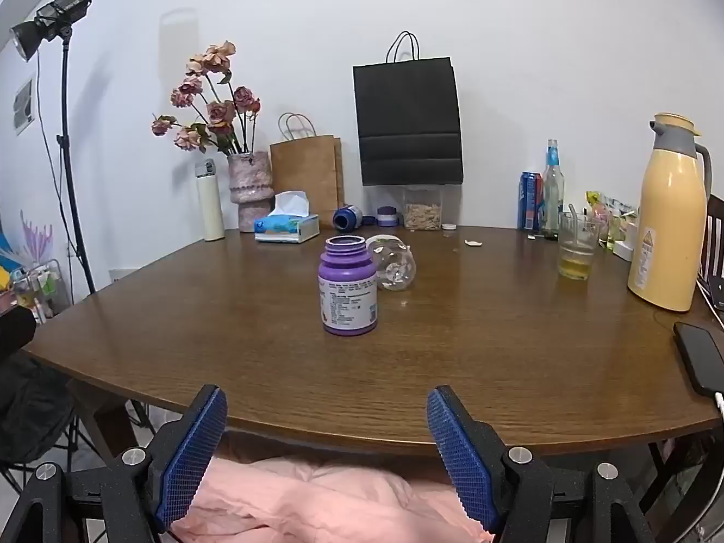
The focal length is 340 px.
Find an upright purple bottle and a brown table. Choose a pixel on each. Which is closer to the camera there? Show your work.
Upright purple bottle: pixel (349, 293), depth: about 34.5 cm
Brown table: pixel (495, 354), depth: about 30.5 cm
Compare the depths: 30.5 < 34.5
Closer to the camera: brown table
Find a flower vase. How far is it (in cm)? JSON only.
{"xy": [251, 191], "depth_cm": 90.3}
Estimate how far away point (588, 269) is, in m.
0.45
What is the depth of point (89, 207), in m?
1.27
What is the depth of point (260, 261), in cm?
66.8
